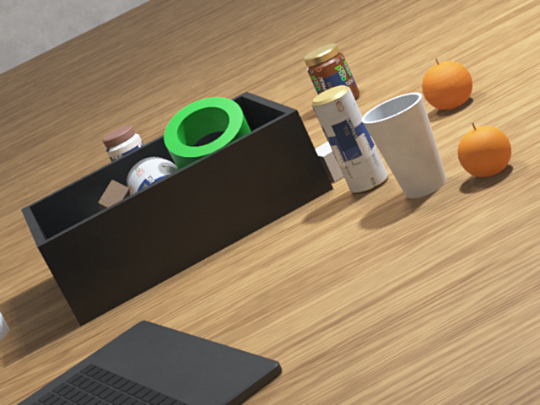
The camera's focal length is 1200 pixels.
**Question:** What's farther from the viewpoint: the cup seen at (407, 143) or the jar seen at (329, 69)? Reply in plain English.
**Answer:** It would be the jar.

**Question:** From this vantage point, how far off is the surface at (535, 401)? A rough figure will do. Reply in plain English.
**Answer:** That's 0.9 metres.

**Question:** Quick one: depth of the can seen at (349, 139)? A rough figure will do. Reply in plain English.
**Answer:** It's about 1.5 metres away.

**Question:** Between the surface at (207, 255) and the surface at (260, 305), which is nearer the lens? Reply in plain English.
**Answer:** the surface at (260, 305)

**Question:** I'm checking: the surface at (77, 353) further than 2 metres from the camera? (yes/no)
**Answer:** no

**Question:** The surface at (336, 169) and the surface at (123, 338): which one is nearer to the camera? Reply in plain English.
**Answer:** The nearer one is the surface at (123, 338).

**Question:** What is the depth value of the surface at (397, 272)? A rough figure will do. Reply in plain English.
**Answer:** Looks like 1.3 metres.

